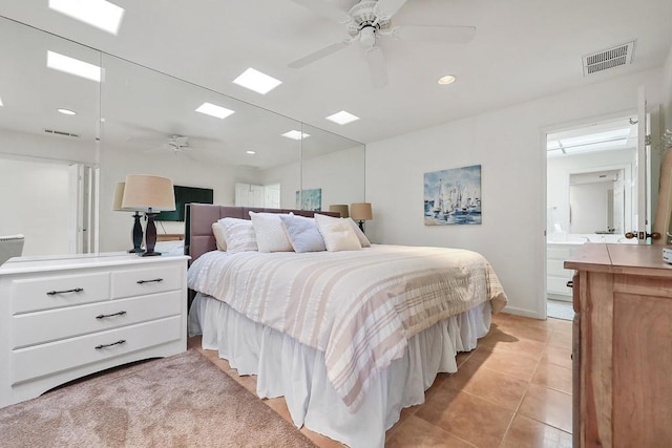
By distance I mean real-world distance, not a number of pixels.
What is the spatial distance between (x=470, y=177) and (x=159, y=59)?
3.61 meters

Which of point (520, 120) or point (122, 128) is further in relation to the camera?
point (520, 120)

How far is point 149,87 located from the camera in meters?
2.69

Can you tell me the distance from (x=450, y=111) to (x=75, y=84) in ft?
12.6

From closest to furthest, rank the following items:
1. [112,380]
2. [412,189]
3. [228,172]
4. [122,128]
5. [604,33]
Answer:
[112,380] → [604,33] → [122,128] → [228,172] → [412,189]

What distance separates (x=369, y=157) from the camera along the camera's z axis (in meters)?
4.88

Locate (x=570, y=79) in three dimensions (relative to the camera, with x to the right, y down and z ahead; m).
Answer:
(2.31, -1.43, 2.79)

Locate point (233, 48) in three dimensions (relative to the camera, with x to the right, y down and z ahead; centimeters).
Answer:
(-84, -143, 232)

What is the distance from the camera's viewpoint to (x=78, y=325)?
5.80 ft

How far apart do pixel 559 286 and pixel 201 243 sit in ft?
15.3

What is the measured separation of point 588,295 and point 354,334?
81 cm

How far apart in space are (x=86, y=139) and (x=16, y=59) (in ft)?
2.09

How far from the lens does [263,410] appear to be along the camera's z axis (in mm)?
1537

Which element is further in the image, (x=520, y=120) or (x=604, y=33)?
(x=520, y=120)

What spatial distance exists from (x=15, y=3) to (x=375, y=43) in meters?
2.38

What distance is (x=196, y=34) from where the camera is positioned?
7.00 feet

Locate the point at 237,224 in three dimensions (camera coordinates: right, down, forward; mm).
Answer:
(-929, 0, 2680)

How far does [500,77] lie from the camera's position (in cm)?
275

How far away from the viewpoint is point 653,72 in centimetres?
260

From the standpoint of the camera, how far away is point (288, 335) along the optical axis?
159 cm

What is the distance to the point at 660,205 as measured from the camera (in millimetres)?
1966

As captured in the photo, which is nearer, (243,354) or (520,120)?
(243,354)

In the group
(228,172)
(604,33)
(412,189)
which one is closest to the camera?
(604,33)
